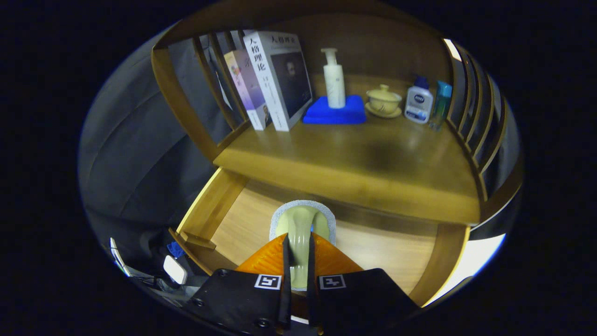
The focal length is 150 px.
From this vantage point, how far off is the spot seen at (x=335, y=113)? 29.6 centimetres
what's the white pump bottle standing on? the flat blue thing
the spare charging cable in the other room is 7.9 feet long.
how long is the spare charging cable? 7.9 feet
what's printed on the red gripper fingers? the gripper fingers are orange, not red, and they have black and white square markers on them.
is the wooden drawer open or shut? the drawer is pulled open.
